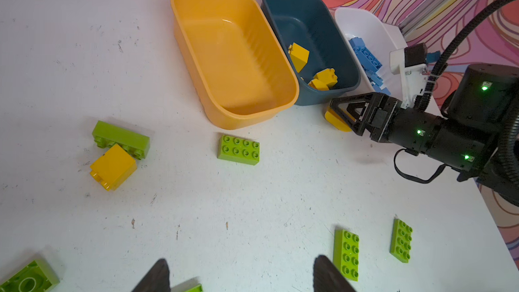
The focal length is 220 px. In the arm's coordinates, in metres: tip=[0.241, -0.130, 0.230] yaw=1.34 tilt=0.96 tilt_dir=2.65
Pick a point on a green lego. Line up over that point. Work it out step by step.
Green lego: at (121, 139)
Spot straight below the gripper: (175, 265)
Error right in the image ≈ -0.086 m
Error up in the image ≈ 0.135 m
Image right, in the arm's axes = (cos(yaw), sin(yaw)) = (cos(1.34), sin(1.34)) = (0.229, 0.973)
Image up, in the arm's axes = (-sin(yaw), cos(yaw)) = (-0.973, 0.229)
Move = error right · image right + error up · image up = -0.086 · (0.229, 0.973) + 0.135 · (-0.973, 0.229) = (-0.151, -0.053) m
Goal = tip + move = (0.241, -0.130) + (-0.151, -0.053) = (0.090, -0.183) m
Distance to move = √((-0.151)² + (-0.053)²) = 0.160 m
Already lined up (within 0.02 m)? 0.160 ≥ 0.02, so no
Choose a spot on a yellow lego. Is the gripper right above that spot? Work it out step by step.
Yellow lego: at (112, 167)
Spot straight below the gripper: (175, 265)
Error right in the image ≈ -0.088 m
Error up in the image ≈ 0.099 m
Image right, in the arm's axes = (cos(yaw), sin(yaw)) = (cos(1.34), sin(1.34)) = (0.229, 0.973)
Image up, in the arm's axes = (-sin(yaw), cos(yaw)) = (-0.973, 0.229)
Move = error right · image right + error up · image up = -0.088 · (0.229, 0.973) + 0.099 · (-0.973, 0.229) = (-0.116, -0.063) m
Goal = tip + move = (0.241, -0.130) + (-0.116, -0.063) = (0.125, -0.193) m
Distance to move = √((-0.116)² + (-0.063)²) = 0.132 m
Lined up (within 0.02 m)? 0.132 ≥ 0.02, so no
